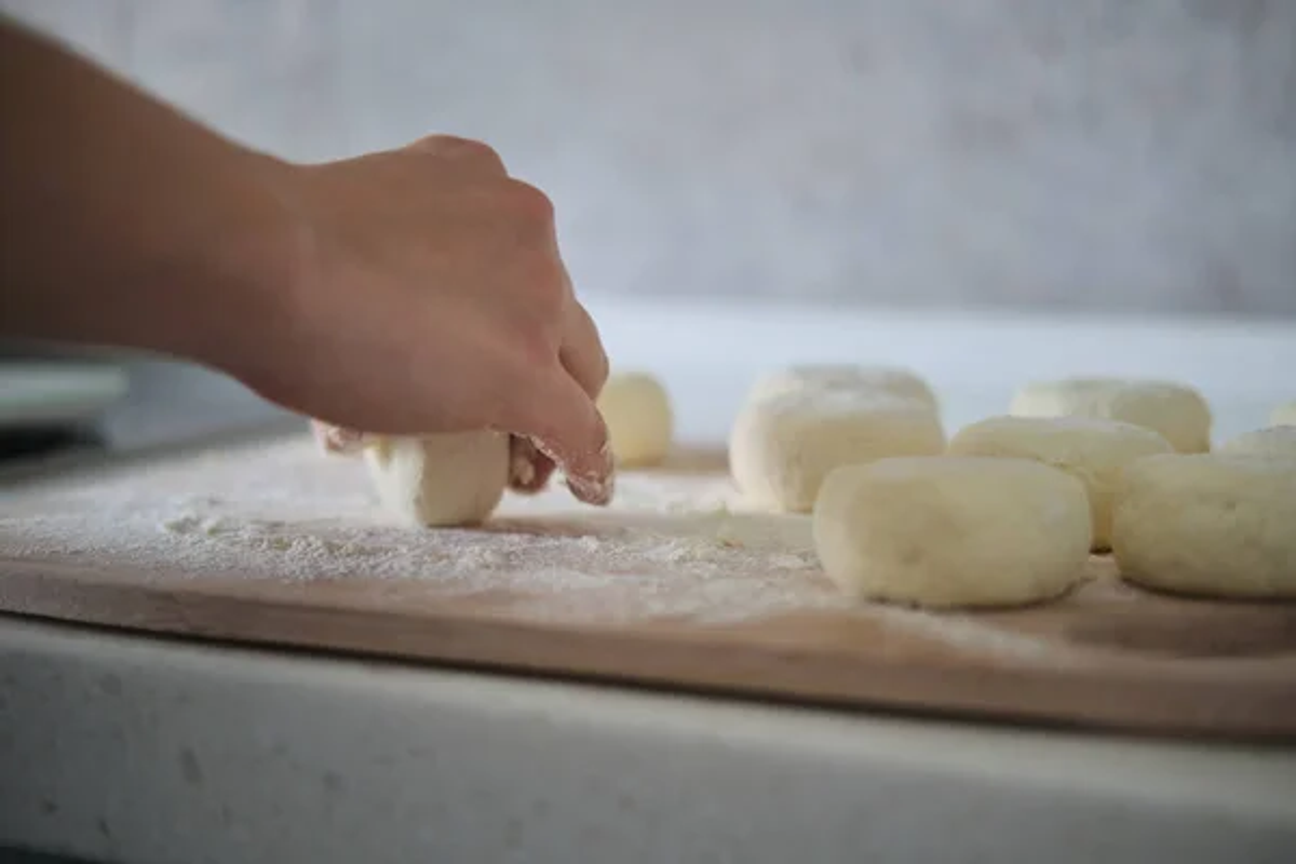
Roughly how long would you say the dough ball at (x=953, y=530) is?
Best guess, 0.073 metres.
